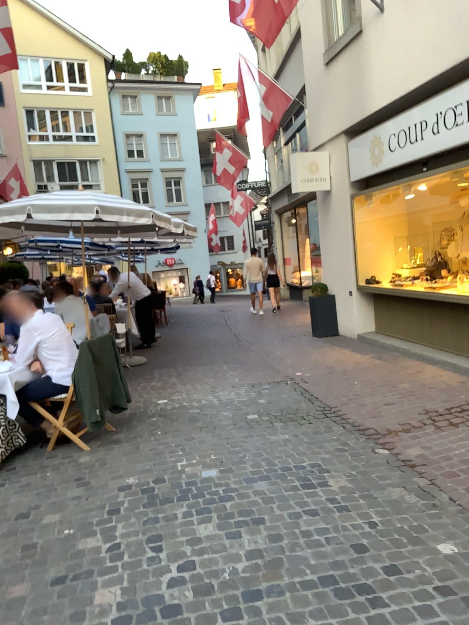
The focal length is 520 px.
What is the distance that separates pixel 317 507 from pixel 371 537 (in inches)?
15.5

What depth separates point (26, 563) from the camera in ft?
8.60

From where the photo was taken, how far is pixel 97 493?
3361 mm

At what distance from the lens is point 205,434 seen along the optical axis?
4.31 m

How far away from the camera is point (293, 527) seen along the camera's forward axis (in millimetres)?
2754

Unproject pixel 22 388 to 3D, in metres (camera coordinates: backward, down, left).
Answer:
(-4.20, 0.66, 1.70)

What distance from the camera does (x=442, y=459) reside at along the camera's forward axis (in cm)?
355

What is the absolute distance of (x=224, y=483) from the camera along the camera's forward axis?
332cm

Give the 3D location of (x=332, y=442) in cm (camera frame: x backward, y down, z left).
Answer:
(-400, 105, -76)

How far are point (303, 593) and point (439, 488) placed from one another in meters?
1.35

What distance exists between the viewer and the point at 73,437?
412cm

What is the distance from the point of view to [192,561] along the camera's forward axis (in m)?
2.50

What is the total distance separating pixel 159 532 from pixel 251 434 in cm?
157

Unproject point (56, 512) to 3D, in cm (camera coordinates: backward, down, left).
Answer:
(-316, 125, 107)

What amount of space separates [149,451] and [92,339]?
1056 mm

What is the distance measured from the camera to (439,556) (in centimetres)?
244

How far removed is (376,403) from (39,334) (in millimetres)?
3028
